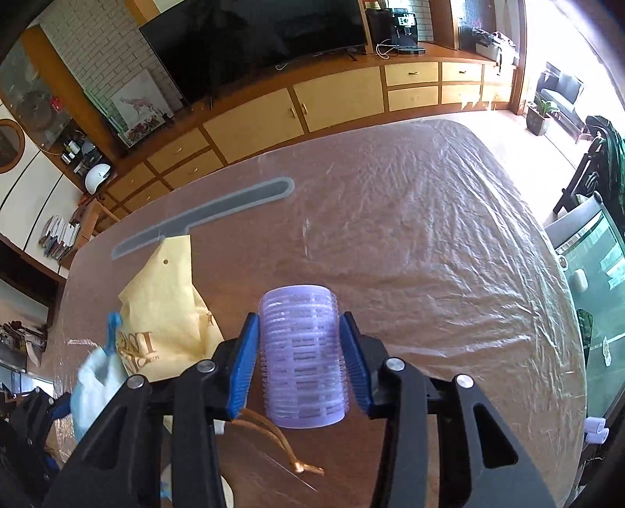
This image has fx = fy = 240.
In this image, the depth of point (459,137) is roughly 18.8 cm.
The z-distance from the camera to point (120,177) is 127.6 cm.
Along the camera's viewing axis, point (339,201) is 18.9 cm out.
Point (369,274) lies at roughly 15.6 cm from the camera.
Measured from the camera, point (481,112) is 123.5 cm away.
